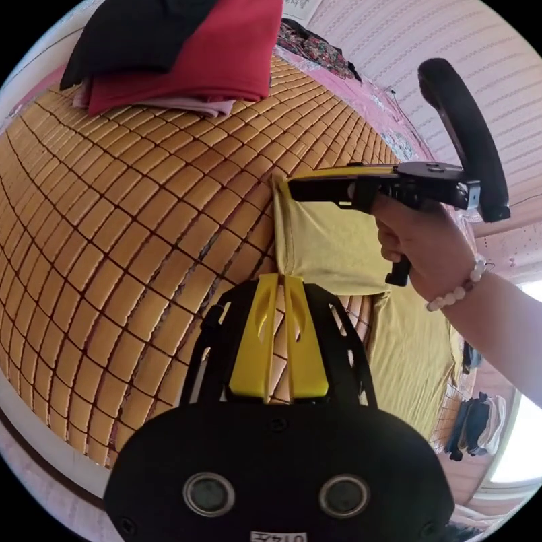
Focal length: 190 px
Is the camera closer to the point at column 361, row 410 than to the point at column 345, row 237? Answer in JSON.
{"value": true}
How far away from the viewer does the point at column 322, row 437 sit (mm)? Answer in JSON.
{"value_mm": 39}
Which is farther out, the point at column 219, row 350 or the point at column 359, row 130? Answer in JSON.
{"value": "point at column 359, row 130"}
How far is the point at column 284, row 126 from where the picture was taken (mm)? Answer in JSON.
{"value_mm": 276}
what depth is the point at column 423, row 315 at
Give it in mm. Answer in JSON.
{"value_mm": 358}
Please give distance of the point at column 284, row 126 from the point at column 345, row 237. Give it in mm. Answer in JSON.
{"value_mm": 221}
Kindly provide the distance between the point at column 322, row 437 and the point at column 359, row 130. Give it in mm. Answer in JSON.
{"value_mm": 620}
